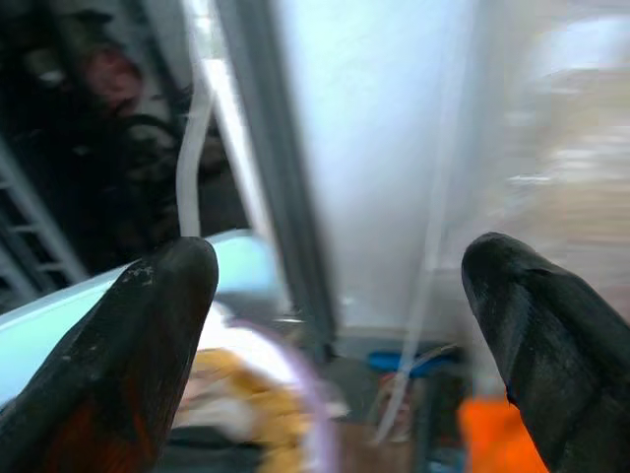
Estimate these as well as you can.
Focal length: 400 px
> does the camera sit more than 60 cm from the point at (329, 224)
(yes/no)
Yes
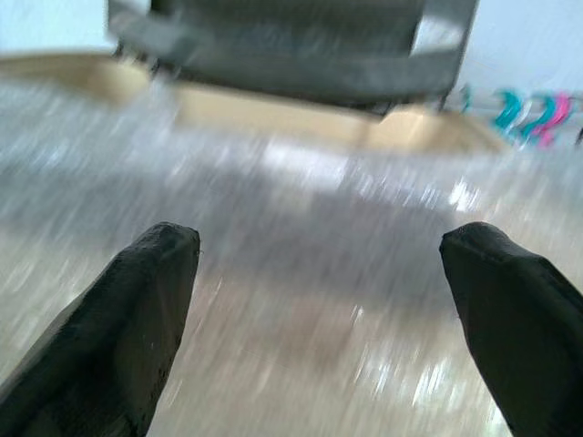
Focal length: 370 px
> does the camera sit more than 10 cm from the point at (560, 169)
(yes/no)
Yes
